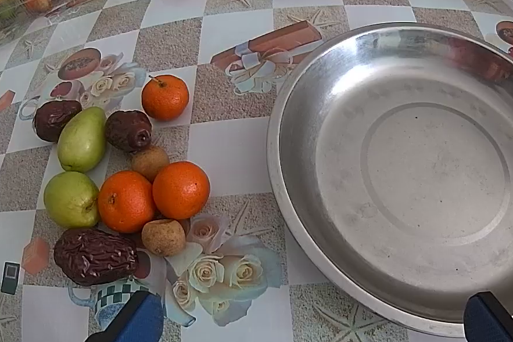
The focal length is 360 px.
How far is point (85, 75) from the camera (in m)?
0.276
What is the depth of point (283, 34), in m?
0.284
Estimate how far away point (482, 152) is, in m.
0.243
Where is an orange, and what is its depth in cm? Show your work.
Pixel: (182, 184)
Edge pixels: (181, 161), (181, 219)
Apparent span = 219 - 161 = 58 px
True span: about 3.4 cm
Distance = focal length * true span / apparent span = 360 * 3.4 / 58 = 21.1 cm
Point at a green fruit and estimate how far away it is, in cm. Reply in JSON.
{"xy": [81, 143], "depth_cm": 20.8}
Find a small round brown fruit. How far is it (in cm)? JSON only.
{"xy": [162, 237], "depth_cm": 19.2}
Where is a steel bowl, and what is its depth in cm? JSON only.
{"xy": [430, 174], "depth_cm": 23.5}
